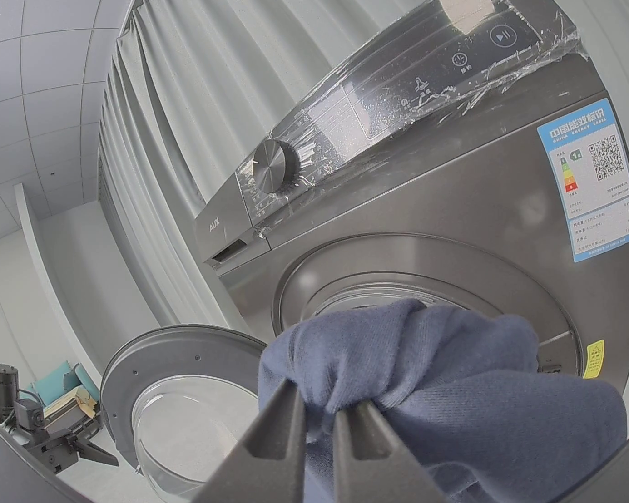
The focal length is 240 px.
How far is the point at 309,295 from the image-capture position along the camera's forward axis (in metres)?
0.34

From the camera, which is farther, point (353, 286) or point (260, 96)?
point (260, 96)

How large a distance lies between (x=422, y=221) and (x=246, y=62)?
3.414 ft

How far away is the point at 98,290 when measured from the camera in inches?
118.59

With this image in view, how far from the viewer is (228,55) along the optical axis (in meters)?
0.81

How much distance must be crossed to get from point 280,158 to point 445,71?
171 mm

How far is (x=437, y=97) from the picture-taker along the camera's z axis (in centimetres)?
14.0

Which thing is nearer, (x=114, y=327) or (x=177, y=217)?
(x=177, y=217)

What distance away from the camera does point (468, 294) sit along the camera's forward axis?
208 mm

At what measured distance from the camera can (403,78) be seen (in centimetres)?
15.1

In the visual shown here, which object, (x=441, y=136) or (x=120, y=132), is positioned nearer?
(x=441, y=136)

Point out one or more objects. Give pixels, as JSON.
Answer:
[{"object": "blue garment", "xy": [458, 406]}]

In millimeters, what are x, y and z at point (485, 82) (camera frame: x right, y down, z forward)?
(117, -115, 116)

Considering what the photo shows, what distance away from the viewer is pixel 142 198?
1.49 meters

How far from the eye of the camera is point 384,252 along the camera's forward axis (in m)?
0.24

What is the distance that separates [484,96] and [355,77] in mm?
108

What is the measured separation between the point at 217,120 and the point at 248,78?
0.923ft

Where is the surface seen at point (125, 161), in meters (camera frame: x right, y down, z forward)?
(-1.501, -0.702, 1.485)
